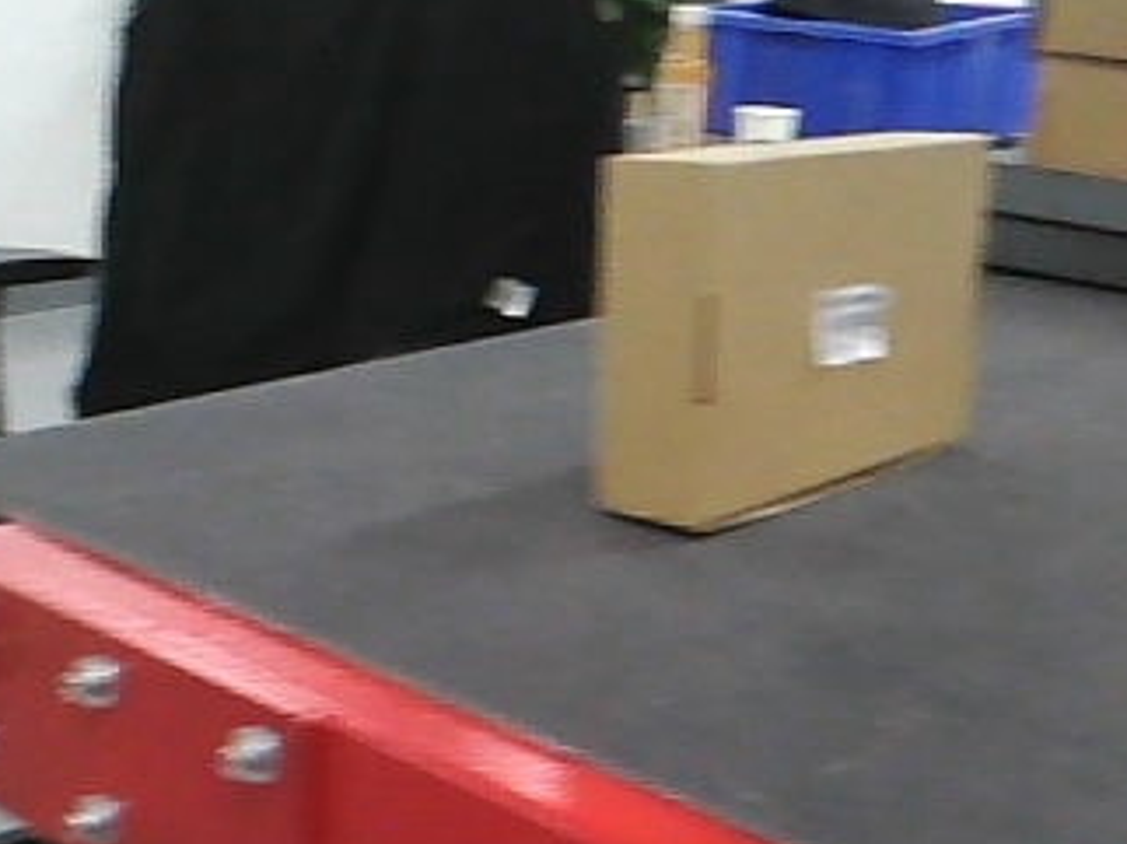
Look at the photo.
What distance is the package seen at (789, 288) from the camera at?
0.73 metres
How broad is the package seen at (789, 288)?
0.16 metres
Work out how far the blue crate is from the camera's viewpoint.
2.09 metres
